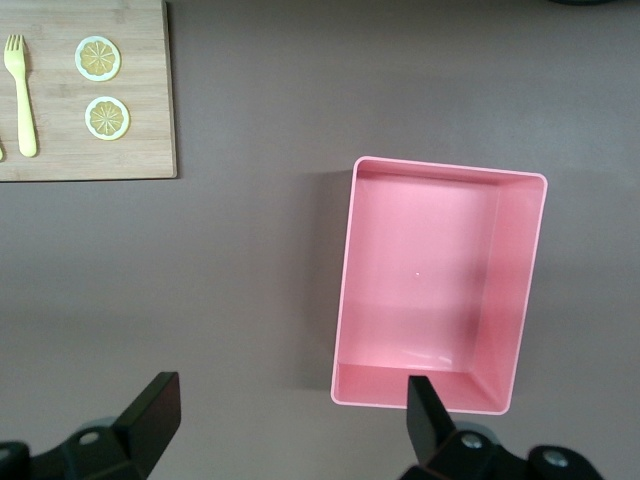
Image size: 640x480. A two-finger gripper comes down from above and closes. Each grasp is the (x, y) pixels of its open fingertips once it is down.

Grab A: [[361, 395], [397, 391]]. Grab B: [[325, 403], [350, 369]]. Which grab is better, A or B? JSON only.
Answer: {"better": "B", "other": "too_narrow"}

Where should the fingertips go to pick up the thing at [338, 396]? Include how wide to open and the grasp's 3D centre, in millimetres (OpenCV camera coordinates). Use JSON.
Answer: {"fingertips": [[325, 346], [346, 361]], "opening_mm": 36, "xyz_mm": [18, 155, 533]}

